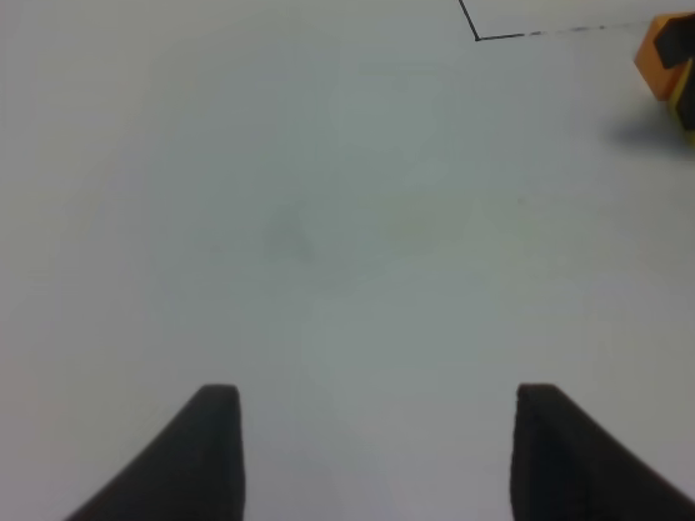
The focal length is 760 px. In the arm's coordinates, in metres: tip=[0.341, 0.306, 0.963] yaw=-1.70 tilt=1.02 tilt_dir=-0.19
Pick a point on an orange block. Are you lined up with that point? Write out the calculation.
Orange block: at (661, 80)
Going straight down, the gripper lands: below the picture
Gap right in the picture ≈ 0.215 m
Gap up in the picture ≈ 0.315 m
Picture right, in the arm's axes = (cos(yaw), sin(yaw)) = (cos(-1.70), sin(-1.70)) = (-0.129, -0.992)
Picture up, in the arm's axes = (-sin(yaw), cos(yaw)) = (0.992, -0.129)
Move = gap right × picture right + gap up × picture up = 0.215 × (-0.129, -0.992) + 0.315 × (0.992, -0.129) = (0.285, -0.254) m
New position = tip + move = (0.341, 0.306) + (0.285, -0.254) = (0.626, 0.052) m
Length of the move = √(0.285² + (-0.254)²) = 0.382 m
Lined up (within 0.02 m)? 0.382 ≥ 0.02, so no
